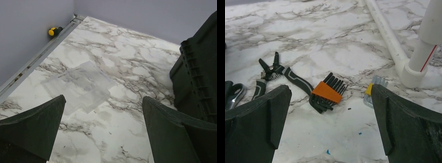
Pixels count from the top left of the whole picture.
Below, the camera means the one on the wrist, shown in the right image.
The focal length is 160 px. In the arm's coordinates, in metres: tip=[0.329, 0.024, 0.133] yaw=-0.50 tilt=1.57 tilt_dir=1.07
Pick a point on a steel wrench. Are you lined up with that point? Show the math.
Steel wrench: pixel (232, 93)
Spot straight below the gripper: (341, 131)
Gap right in the picture ≈ -0.208 m
Gap up in the picture ≈ 0.074 m
Picture right, in the arm's axes = (cos(yaw), sin(yaw)) = (cos(-0.50), sin(-0.50)) = (0.878, -0.479)
Picture up, in the arm's axes = (-sin(yaw), cos(yaw)) = (0.479, 0.878)
Move = gap right × picture right + gap up × picture up = -0.208 × (0.878, -0.479) + 0.074 × (0.479, 0.878) = (-0.147, 0.165) m
Target = tip + move = (0.329, 0.024) + (-0.147, 0.165) = (0.182, 0.189) m
Length of the move = √((-0.147)² + 0.165²) = 0.221 m
Lined up (within 0.02 m)? 0.221 ≥ 0.02, so no
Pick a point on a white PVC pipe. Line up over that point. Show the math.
White PVC pipe: pixel (384, 23)
Spot straight below the gripper: (341, 131)
Gap right in the picture ≈ 0.105 m
Gap up in the picture ≈ 0.221 m
Picture right, in the arm's axes = (cos(yaw), sin(yaw)) = (cos(-0.50), sin(-0.50)) = (0.878, -0.479)
Picture up, in the arm's axes = (-sin(yaw), cos(yaw)) = (0.479, 0.878)
Move = gap right × picture right + gap up × picture up = 0.105 × (0.878, -0.479) + 0.221 × (0.479, 0.878) = (0.198, 0.144) m
Target = tip + move = (0.329, 0.024) + (0.198, 0.144) = (0.527, 0.168) m
Length of the move = √(0.198² + 0.144²) = 0.245 m
Lined up already (within 0.02 m)? 0.245 ≥ 0.02, so no
